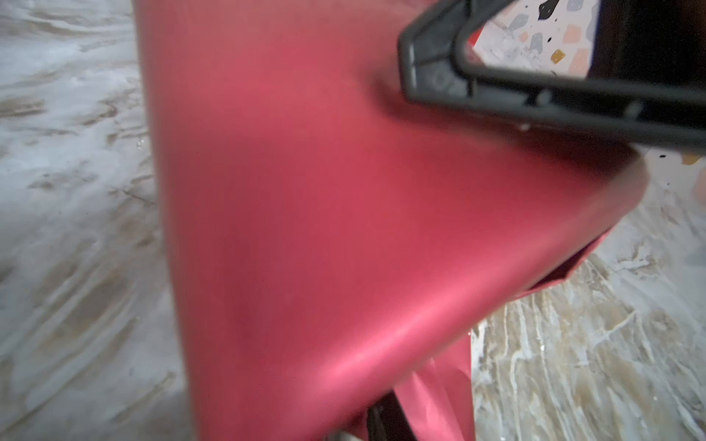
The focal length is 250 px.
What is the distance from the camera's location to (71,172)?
0.107 meters

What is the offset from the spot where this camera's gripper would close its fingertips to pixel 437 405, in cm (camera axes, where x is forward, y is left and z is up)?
(1.4, -4.0, -2.0)

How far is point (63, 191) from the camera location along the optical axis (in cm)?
10.2

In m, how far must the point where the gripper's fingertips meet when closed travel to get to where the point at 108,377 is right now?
0.080

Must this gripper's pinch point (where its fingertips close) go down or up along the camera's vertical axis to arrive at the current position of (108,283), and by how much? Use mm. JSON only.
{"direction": "up", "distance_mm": 33}

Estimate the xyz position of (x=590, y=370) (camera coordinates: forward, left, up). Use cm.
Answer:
(15.3, -15.2, -8.0)

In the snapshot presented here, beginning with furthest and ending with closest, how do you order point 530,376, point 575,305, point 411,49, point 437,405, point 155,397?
point 575,305 → point 530,376 → point 437,405 → point 155,397 → point 411,49

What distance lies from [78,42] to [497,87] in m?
0.215

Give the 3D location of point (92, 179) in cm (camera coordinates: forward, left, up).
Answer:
(10.8, 11.2, 2.2)

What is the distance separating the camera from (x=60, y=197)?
3.97 inches

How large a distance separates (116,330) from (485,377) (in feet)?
0.535

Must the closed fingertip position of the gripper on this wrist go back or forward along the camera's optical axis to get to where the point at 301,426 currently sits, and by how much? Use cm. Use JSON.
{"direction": "back", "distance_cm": 5.9}

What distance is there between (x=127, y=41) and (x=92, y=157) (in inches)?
3.48

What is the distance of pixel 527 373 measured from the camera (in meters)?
0.137

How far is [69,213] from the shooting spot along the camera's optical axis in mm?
99

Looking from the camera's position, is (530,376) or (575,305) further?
(575,305)

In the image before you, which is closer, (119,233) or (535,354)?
(119,233)

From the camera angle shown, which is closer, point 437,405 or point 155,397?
point 155,397

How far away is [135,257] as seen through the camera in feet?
0.328

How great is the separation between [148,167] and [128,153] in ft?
0.039

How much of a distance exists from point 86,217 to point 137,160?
0.033m

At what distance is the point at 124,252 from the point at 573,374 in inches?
9.53

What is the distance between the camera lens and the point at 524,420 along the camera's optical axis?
124 millimetres

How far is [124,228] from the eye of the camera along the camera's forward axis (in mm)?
103

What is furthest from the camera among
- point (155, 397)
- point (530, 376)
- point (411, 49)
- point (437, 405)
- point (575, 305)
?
point (575, 305)

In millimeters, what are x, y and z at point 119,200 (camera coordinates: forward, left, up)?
(108, 100, 14)

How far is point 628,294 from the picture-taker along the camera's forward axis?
8.08 inches
